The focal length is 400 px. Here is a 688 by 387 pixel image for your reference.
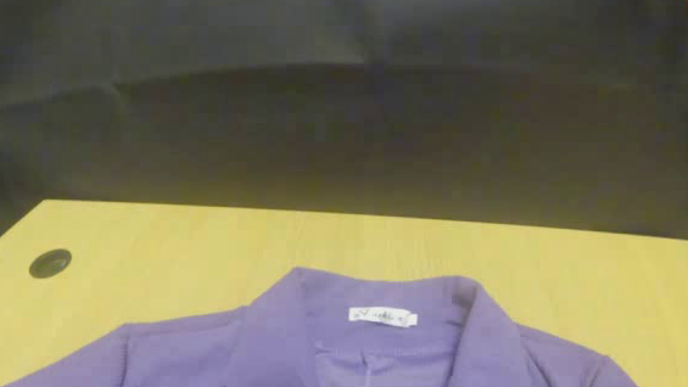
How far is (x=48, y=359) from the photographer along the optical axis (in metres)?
0.221

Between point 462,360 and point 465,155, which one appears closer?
point 462,360

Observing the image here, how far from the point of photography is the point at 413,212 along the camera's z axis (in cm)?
43.2

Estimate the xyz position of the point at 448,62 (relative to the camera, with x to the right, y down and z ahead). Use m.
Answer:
(0.108, -0.136, 0.343)

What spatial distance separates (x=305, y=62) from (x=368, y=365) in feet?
0.981

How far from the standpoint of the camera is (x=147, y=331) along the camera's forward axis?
0.256 m

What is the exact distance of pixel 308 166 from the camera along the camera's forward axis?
41.6 cm

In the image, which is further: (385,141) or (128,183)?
(128,183)

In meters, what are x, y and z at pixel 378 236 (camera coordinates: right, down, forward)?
(0.036, 0.049, 0.404)

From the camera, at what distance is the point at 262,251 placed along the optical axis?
0.377 metres

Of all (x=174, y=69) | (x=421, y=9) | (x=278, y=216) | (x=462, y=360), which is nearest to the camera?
(x=462, y=360)

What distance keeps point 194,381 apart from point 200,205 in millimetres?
279

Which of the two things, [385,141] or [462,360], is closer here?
[462,360]

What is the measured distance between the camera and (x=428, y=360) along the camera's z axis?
25.7cm

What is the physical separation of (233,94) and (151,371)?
305mm

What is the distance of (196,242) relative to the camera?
1.258 ft

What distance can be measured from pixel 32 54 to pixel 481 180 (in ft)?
1.819

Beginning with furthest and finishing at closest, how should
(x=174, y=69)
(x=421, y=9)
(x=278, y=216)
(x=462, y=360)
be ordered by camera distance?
(x=278, y=216)
(x=174, y=69)
(x=421, y=9)
(x=462, y=360)

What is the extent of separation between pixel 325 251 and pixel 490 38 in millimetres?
286

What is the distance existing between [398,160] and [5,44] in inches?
20.41

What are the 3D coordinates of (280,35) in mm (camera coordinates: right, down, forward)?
(-47, -171, 348)

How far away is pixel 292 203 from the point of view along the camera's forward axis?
443mm

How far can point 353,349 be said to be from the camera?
10.42 inches
